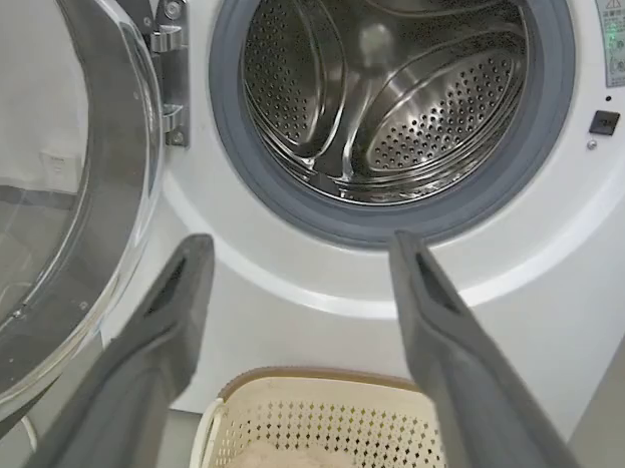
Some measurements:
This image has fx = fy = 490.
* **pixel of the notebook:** notebook not found
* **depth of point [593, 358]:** 54.8 cm
